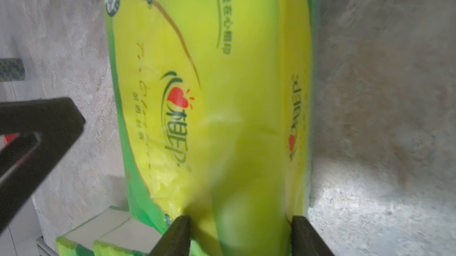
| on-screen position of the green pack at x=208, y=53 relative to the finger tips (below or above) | Above. |
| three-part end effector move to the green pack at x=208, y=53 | Left by 0.01 m, up by 0.07 m and forward by 0.01 m. |
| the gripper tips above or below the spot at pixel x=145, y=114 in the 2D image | Below. |
